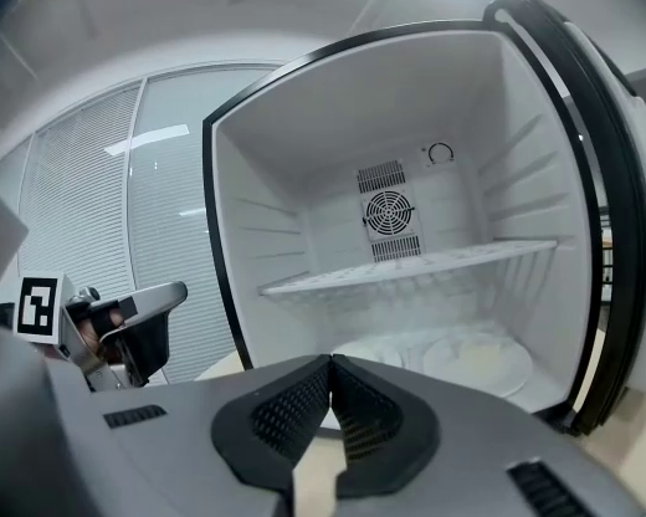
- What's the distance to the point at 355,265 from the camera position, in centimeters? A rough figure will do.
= 37
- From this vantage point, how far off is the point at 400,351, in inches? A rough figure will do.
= 12
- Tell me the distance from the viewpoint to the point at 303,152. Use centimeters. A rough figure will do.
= 31
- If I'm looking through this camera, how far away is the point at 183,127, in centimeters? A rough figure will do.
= 80
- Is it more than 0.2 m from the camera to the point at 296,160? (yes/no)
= Yes.
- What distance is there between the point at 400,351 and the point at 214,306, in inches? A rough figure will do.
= 34
